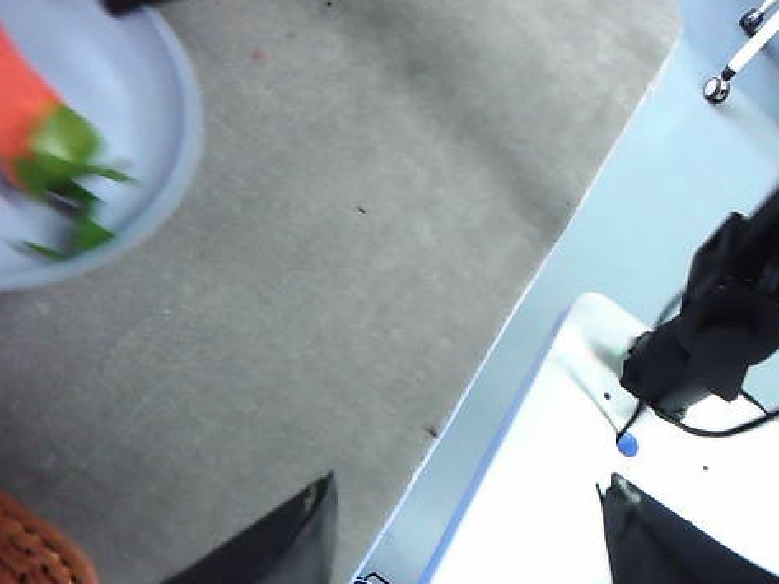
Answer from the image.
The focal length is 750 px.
Input: Lining up with the plate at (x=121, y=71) — what's the left/right and up/down move for the gripper? Answer in millimetres. Roughly is fine. Answer in a sentence.
Output: That's 209 millimeters to the left and 70 millimeters up.
Input: how much further does the gripper need to advance to be level with the plate
Answer in millimetres. Roughly is fine. Answer in a sentence.
Output: That'd be 364 millimeters.
Input: Find the left/right offset of the carrot relative to the tips of the gripper. Answer in millimetres. Roughly is fine. Answer in a sentence.
Output: I'd say 220 millimeters to the left.
Input: Based on the wrist camera image, which vertical direction must the end effector shift to point directly at the carrot? Tell me briefly.
Output: Up, in the image.
Input: The carrot: still ahead of the fingertips after they advance 400 millimeters in the direction they face? (Y/N)
Output: N
